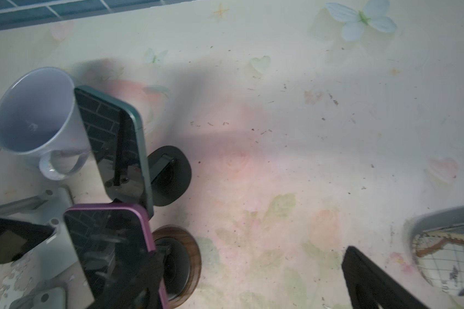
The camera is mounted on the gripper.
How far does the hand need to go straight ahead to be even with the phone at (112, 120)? 103 millimetres.
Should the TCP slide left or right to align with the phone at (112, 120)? Left.
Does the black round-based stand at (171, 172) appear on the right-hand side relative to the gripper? Nope.
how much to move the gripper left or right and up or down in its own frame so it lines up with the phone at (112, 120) Left by 123 millimetres, up by 35 millimetres.
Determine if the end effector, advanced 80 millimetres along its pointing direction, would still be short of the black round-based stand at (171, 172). Yep.
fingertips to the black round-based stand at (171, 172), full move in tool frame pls Left by 115 millimetres, down by 65 millimetres, forward by 176 millimetres.
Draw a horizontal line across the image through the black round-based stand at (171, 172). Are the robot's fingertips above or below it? Below.
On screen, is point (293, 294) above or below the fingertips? Below.
